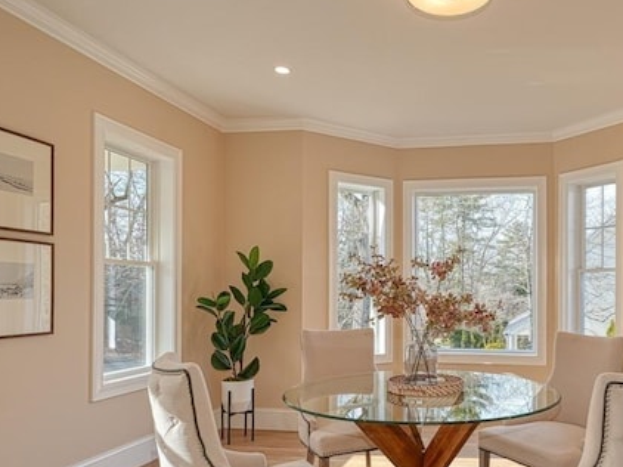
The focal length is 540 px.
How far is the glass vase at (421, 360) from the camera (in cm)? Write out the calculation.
Edges: (415, 341), (415, 384)
True span ~ 21.3 cm
Span in pixels = 384 - 341 = 43 px
Distance from the camera = focal length * true span / span in pixels = 540 * 21.3 / 43 = 267.5 cm
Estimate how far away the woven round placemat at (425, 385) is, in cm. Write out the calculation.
Edges: (387, 385), (464, 385)
True span ~ 35.5 cm
Span in pixels = 464 - 387 = 77 px
Distance from the camera = focal length * true span / span in pixels = 540 * 35.5 / 77 = 249.0 cm
